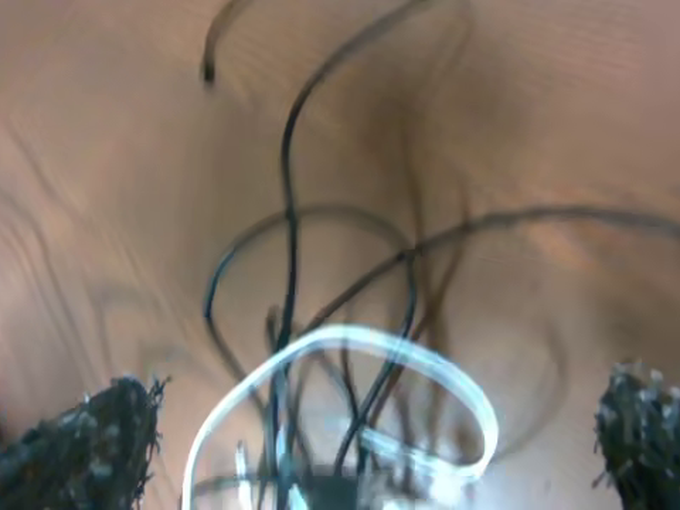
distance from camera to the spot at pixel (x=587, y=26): 26.2 cm
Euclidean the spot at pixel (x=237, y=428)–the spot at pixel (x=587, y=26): 32.9 cm
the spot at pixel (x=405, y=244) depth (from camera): 27.8 cm
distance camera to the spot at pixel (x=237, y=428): 29.9 cm
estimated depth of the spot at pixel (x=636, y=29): 24.7 cm
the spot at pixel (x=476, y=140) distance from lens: 27.6 cm
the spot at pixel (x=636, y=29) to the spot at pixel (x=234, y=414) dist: 33.5 cm
